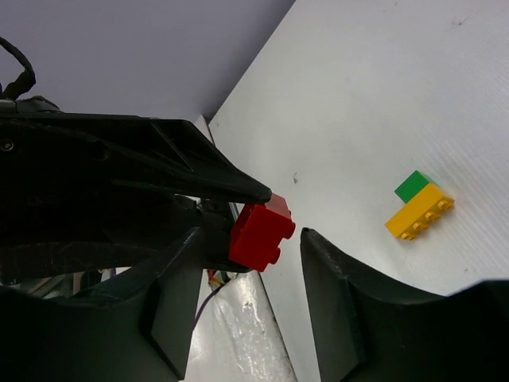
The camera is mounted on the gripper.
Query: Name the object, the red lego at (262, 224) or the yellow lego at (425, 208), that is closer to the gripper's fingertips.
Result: red lego
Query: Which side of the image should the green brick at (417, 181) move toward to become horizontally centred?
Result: left
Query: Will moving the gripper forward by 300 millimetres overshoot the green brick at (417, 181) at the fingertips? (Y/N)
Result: Y
